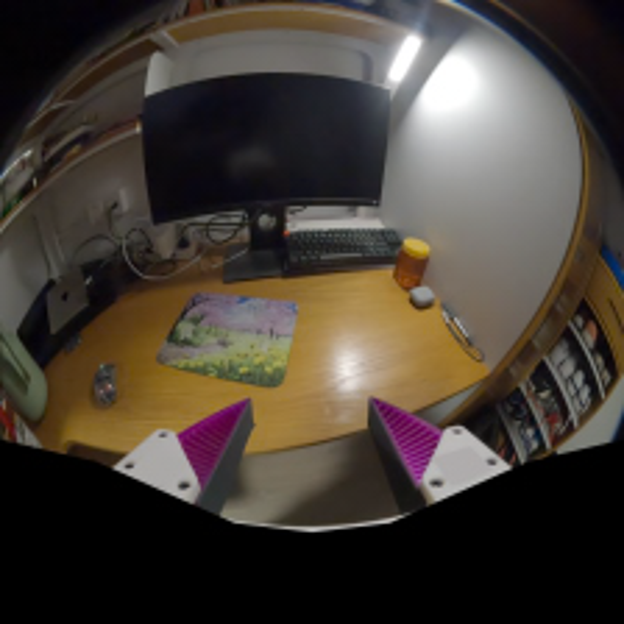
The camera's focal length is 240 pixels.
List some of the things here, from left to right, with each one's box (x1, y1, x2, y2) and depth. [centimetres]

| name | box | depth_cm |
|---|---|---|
| black computer monitor | [142, 72, 390, 273] | 40.5 |
| floral mouse pad | [156, 292, 298, 387] | 46.4 |
| black keyboard | [284, 228, 401, 276] | 61.0 |
| orange bottle yellow lid | [401, 237, 429, 259] | 56.1 |
| silver pen | [443, 304, 474, 345] | 53.5 |

